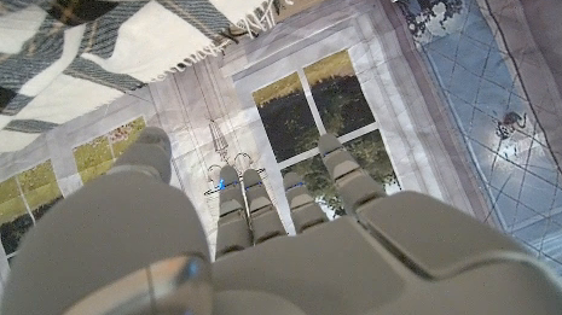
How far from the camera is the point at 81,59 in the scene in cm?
28.7

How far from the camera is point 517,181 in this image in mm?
460

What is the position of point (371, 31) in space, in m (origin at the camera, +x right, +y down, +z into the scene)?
(0.140, -0.184, 0.474)

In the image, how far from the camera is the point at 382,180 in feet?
1.474

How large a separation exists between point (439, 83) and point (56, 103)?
22.75 inches

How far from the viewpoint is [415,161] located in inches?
17.85

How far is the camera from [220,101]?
1.479 ft

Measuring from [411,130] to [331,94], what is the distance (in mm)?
132

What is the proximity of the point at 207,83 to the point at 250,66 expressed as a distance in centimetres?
7.8

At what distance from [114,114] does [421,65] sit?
51.5 cm

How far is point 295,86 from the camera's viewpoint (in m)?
0.458

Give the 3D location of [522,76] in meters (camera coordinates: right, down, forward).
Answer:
(0.360, -0.110, 0.480)

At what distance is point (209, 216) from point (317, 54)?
0.303m

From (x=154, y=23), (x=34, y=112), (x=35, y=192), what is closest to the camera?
(x=154, y=23)

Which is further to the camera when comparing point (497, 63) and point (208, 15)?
point (497, 63)

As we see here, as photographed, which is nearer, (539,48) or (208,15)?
(208,15)

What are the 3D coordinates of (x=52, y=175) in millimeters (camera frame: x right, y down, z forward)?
(-416, 29, 431)

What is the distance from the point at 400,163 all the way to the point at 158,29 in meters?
0.387

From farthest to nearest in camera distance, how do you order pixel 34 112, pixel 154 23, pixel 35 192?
pixel 35 192 → pixel 34 112 → pixel 154 23

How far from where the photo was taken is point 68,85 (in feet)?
1.053

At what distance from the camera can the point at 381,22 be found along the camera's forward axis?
477 mm

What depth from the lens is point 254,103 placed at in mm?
453
